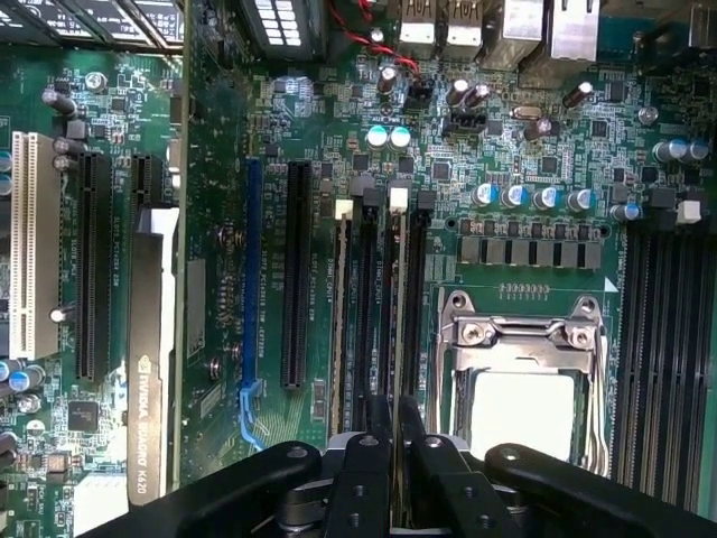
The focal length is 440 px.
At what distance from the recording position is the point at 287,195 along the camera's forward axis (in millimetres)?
178

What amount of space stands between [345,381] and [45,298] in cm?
12.2

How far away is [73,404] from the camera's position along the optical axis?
0.591 feet

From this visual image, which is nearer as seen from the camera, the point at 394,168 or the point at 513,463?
the point at 513,463

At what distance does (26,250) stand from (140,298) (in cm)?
8.9

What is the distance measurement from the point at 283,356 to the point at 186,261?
0.256 ft

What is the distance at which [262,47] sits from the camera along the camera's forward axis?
0.168 metres

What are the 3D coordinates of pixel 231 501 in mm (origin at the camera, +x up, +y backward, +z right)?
(-43, -83, -24)

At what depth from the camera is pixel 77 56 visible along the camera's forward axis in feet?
0.575

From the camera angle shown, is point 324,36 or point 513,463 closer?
point 513,463

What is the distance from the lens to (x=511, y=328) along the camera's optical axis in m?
0.183

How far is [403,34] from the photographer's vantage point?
0.164 metres

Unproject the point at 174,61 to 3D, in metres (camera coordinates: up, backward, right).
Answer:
(0.087, -0.177, -0.074)

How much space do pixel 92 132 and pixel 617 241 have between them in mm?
223

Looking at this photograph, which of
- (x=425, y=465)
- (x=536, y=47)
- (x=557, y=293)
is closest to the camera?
(x=425, y=465)

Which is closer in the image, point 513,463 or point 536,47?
point 513,463

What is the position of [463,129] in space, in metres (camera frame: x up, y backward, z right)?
(0.058, -0.177, 0.042)

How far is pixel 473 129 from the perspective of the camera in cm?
17.7

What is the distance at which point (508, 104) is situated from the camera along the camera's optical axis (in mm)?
183

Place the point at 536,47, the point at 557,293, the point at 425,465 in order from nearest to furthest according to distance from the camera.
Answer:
the point at 425,465, the point at 536,47, the point at 557,293

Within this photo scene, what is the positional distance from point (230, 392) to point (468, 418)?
0.096 metres

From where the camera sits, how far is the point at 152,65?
0.177 m

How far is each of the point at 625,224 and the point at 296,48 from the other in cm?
15.4
